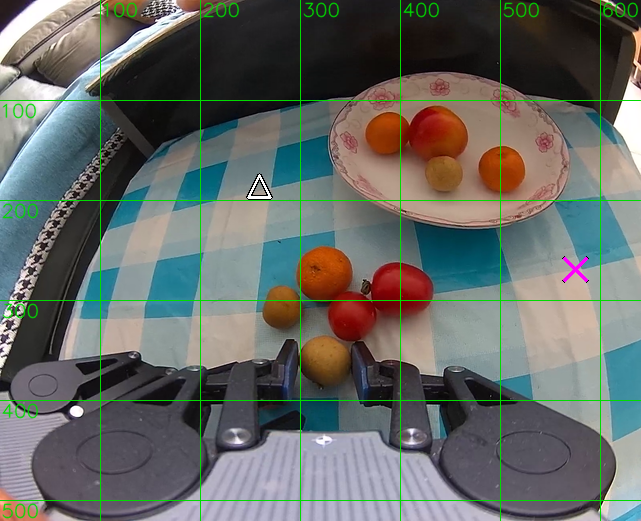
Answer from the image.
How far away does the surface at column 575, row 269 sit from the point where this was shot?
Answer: Depth: 14.2 cm.
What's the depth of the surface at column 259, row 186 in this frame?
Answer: Around 25.3 cm.
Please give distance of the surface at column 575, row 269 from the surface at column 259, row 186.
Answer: It's about 25.8 cm.
